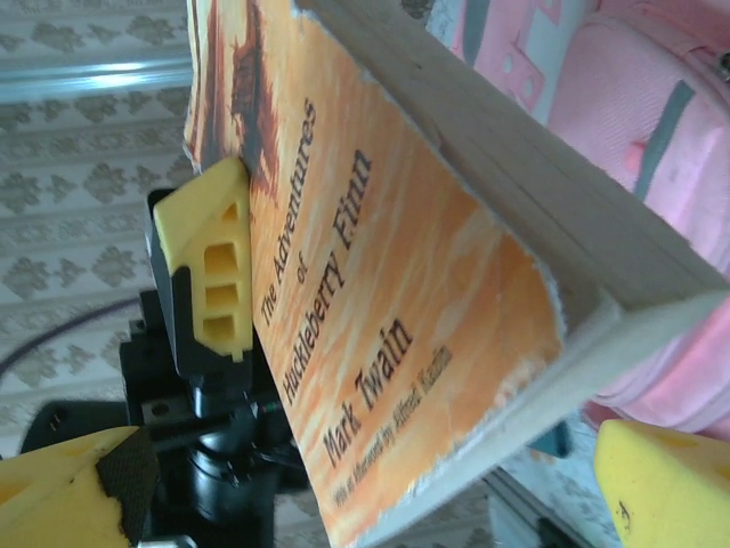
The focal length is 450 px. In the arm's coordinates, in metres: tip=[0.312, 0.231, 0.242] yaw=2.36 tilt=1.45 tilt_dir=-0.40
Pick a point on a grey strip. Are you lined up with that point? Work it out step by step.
Grey strip: pixel (682, 94)
Spot straight below the gripper: (374, 443)
Error right in the picture ≈ -0.113 m (measured parallel to the ground, though from here the point appears right of the landing spot)
Error up in the picture ≈ 0.015 m
Picture right, in the arm's axes = (cos(yaw), sin(yaw)) = (cos(2.36), sin(2.36)) = (-0.710, 0.704)
Picture up, in the arm's axes = (-sin(yaw), cos(yaw)) = (-0.704, -0.710)
Move = error right × picture right + error up × picture up = -0.113 × (-0.710, 0.704) + 0.015 × (-0.704, -0.710) = (0.070, -0.090) m
Goal = tip + move = (0.312, 0.231) + (0.070, -0.090) = (0.382, 0.141) m
Length of the move = √(0.070² + (-0.090)²) = 0.114 m
Lined up (within 0.02 m)? 0.114 ≥ 0.02, so no
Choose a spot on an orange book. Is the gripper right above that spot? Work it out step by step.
Orange book: pixel (406, 314)
Spot straight below the gripper: (374, 443)
Error right in the picture ≈ -0.004 m
Error up in the picture ≈ 0.038 m
Picture right, in the arm's axes = (cos(yaw), sin(yaw)) = (cos(2.36), sin(2.36)) = (-0.710, 0.704)
Picture up, in the arm's axes = (-sin(yaw), cos(yaw)) = (-0.704, -0.710)
Move = error right × picture right + error up × picture up = -0.004 × (-0.710, 0.704) + 0.038 × (-0.704, -0.710) = (-0.024, -0.030) m
Goal = tip + move = (0.312, 0.231) + (-0.024, -0.030) = (0.288, 0.201) m
Length of the move = √((-0.024)² + (-0.030)²) = 0.038 m
Lined up (within 0.02 m)? 0.038 ≥ 0.02, so no
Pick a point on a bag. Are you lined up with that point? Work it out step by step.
Bag: pixel (640, 97)
Spot straight below the gripper: (374, 443)
Error right in the picture ≈ -0.135 m (measured parallel to the ground, though from here the point appears right of the landing spot)
Error up in the picture ≈ 0.003 m
Picture right, in the arm's axes = (cos(yaw), sin(yaw)) = (cos(2.36), sin(2.36)) = (-0.710, 0.704)
Picture up, in the arm's axes = (-sin(yaw), cos(yaw)) = (-0.704, -0.710)
Move = error right × picture right + error up × picture up = -0.135 × (-0.710, 0.704) + 0.003 × (-0.704, -0.710) = (0.094, -0.097) m
Goal = tip + move = (0.312, 0.231) + (0.094, -0.097) = (0.406, 0.134) m
Length of the move = √(0.094² + (-0.097)²) = 0.135 m
Lined up (within 0.02 m)? 0.135 ≥ 0.02, so no
